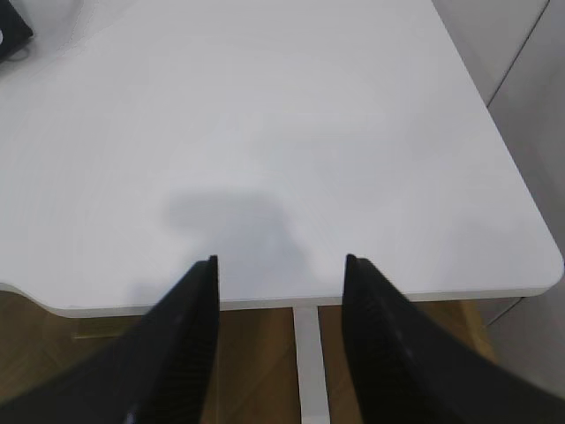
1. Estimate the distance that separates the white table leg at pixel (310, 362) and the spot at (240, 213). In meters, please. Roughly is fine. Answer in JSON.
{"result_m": 0.85}
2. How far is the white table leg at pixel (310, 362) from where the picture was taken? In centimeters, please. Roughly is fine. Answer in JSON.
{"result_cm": 112}
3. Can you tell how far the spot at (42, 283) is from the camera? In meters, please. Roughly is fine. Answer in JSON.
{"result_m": 0.33}
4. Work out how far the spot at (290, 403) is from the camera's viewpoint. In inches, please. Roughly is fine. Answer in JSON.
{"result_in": 41}
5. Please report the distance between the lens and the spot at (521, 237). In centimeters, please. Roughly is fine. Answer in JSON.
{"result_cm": 40}
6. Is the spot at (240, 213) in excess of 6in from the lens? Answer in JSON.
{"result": true}
